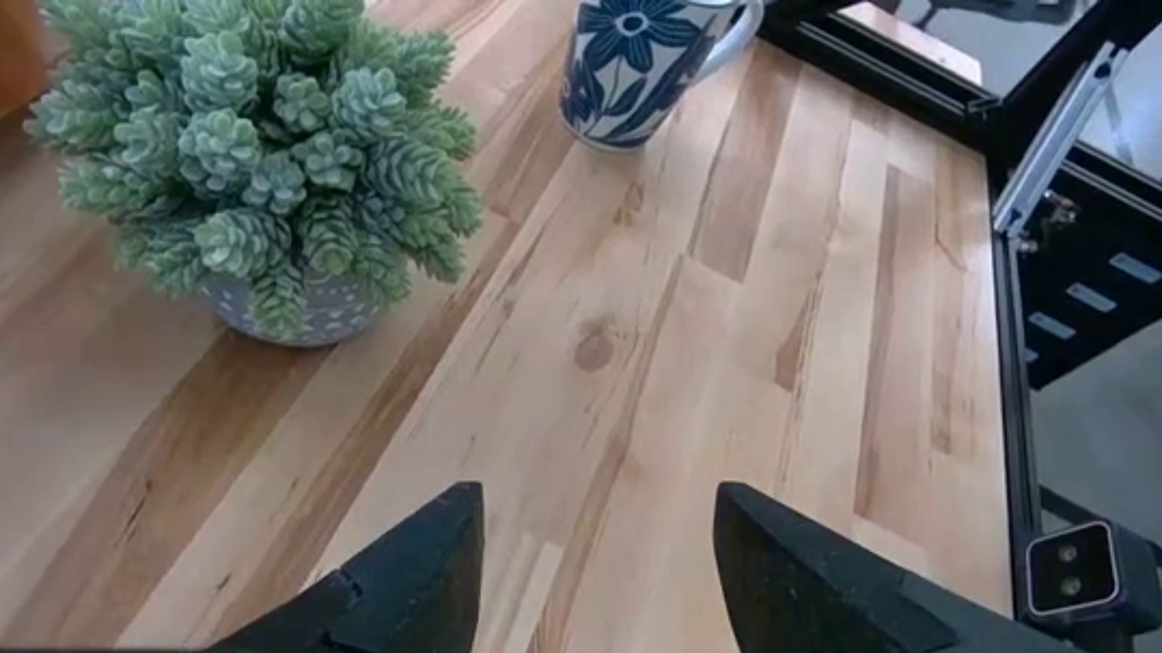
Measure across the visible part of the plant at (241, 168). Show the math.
True size ≈ 12.2 cm
Edge pixels: (63, 168), (458, 168)
Apparent size = 458 - 63 = 395 px
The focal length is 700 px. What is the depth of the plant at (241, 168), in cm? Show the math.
Depth = focal length * true size / apparent size = 700 * 12.2 / 395 = 21.6 cm
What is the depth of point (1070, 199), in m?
0.62
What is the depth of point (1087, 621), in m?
0.32
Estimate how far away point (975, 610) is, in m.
0.07
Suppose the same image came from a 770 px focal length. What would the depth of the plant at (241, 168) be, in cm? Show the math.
Depth = focal length * true size / apparent size = 770 * 12.2 / 395 = 23.8 cm
